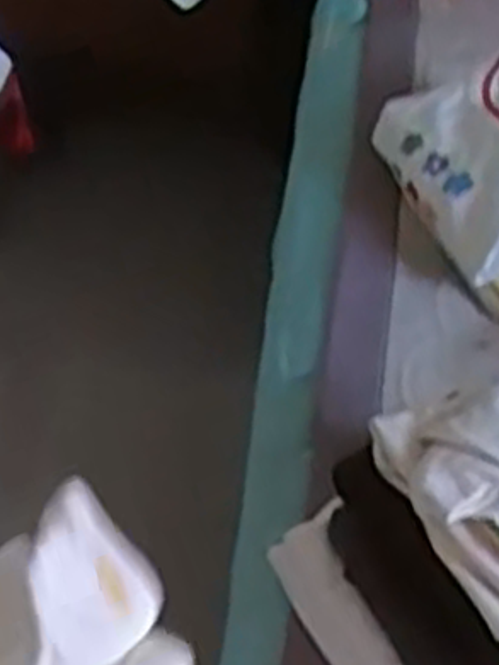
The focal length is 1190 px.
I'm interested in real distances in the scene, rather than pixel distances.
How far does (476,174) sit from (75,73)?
0.66 metres

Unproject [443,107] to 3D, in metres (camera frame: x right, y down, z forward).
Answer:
(0.166, -0.193, 1.035)

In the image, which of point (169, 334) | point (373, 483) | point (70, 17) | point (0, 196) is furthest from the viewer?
point (169, 334)

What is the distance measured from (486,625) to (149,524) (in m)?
1.37

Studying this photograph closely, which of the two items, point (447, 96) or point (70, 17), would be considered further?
point (70, 17)

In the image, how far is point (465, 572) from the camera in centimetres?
70.7

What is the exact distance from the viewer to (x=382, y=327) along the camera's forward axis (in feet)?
3.22

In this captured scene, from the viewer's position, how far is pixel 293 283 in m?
1.03

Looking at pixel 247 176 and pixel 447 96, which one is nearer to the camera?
pixel 447 96

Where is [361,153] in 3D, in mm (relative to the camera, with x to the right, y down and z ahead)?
(101, -161, 1086)

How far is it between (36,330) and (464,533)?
47.78 inches

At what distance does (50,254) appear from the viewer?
173.2 centimetres

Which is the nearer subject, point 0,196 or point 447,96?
point 447,96

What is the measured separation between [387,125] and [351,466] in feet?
1.27

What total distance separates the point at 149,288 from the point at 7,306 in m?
0.22

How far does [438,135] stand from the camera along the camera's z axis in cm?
101.9

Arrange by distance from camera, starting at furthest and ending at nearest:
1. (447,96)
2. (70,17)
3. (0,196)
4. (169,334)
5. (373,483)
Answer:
(169,334)
(0,196)
(70,17)
(447,96)
(373,483)

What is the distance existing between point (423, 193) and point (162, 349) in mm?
912

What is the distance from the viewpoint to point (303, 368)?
0.96 meters

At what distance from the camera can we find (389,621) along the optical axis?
75.9 centimetres

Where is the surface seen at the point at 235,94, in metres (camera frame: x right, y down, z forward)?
(-0.018, -0.306, 1.535)

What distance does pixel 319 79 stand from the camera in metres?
1.17

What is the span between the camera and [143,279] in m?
1.78
